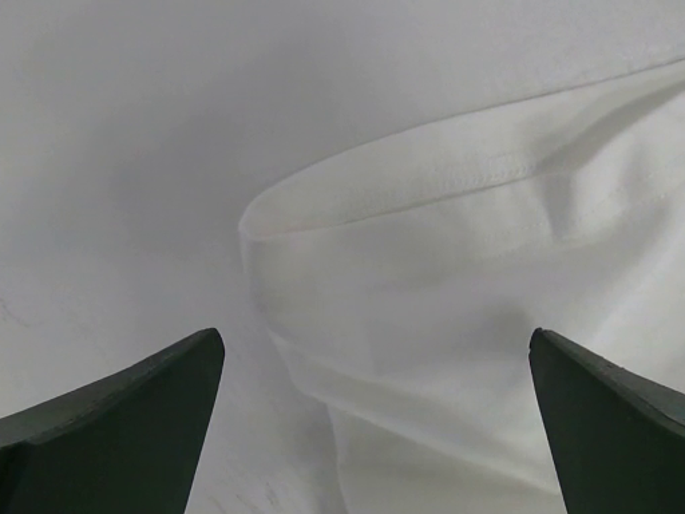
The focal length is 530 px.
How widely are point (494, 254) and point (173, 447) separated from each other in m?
0.105

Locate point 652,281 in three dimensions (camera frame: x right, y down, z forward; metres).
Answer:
(0.095, 0.008, 0.155)

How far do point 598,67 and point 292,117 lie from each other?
3.54 inches

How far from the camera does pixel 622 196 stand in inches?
5.93

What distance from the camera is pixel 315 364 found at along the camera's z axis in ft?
0.592

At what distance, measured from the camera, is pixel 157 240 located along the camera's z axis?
181mm

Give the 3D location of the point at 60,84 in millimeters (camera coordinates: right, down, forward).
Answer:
(-89, -54, 174)

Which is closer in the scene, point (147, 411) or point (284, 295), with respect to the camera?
point (147, 411)

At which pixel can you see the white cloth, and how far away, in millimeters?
(483, 260), 162 millimeters

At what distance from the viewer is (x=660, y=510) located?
7.6cm

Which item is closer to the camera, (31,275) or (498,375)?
(498,375)

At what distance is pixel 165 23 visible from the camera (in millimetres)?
164

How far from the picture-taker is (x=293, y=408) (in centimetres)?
18.7

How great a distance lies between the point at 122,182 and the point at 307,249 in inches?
2.55

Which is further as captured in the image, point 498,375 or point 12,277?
point 12,277

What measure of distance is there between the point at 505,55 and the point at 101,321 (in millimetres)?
161

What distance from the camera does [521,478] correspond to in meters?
0.178

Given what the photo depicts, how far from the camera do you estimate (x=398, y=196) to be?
163 millimetres
